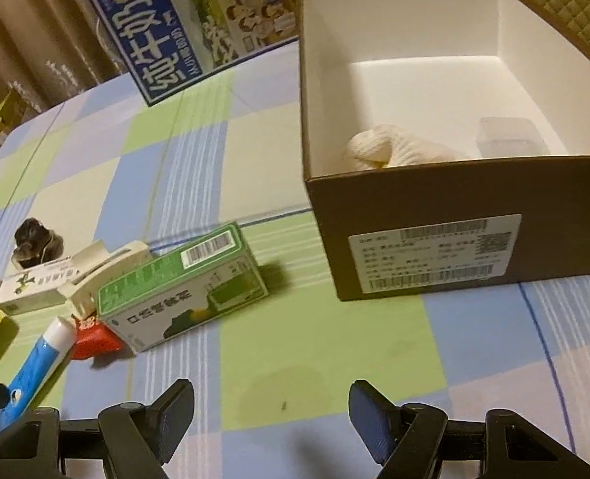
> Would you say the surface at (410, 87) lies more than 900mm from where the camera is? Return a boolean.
false
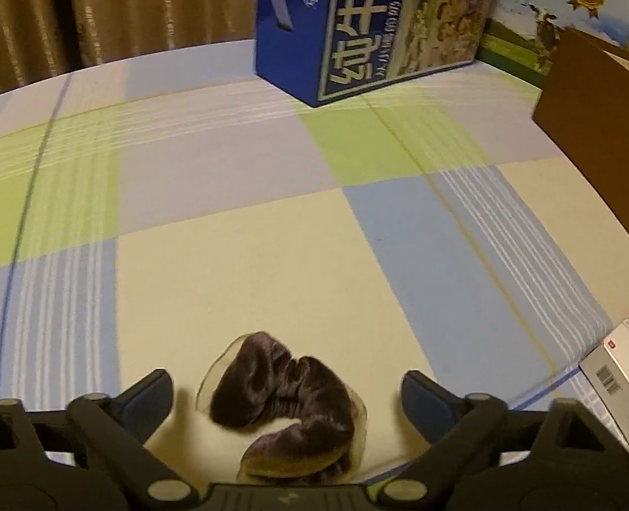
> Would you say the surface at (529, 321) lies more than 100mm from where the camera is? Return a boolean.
true
